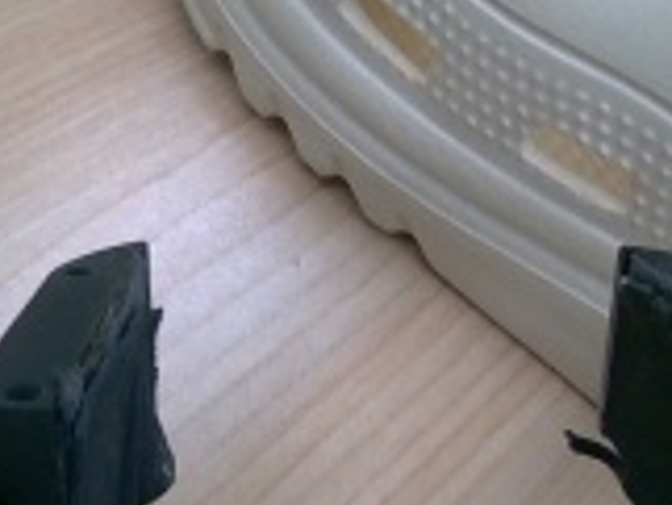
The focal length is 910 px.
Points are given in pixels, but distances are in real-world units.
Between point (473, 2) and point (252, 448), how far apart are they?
7.8 cm

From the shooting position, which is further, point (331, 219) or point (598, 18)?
point (331, 219)

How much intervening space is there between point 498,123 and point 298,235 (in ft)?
0.141

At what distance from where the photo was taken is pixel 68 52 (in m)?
0.167

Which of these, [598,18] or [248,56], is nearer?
[598,18]

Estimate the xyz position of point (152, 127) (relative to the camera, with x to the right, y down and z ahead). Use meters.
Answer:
(-0.034, -0.023, 0.166)

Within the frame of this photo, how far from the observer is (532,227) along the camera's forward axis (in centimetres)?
14.8

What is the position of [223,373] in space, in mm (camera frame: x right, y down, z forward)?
(-19, 21, 152)

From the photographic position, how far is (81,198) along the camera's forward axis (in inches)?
6.18

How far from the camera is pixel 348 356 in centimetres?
16.0

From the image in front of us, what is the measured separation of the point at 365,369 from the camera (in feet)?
0.523

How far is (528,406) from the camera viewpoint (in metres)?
0.166

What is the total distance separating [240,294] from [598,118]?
66 mm

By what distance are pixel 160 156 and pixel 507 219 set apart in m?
0.063

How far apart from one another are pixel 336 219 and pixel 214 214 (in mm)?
23

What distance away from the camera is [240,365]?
153 mm

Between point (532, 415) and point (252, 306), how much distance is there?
0.055m

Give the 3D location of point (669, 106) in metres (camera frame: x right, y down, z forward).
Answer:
(0.046, -0.020, 0.128)

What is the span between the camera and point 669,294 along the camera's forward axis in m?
0.093

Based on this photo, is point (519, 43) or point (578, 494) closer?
point (519, 43)

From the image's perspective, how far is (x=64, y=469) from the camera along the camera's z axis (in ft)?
0.229
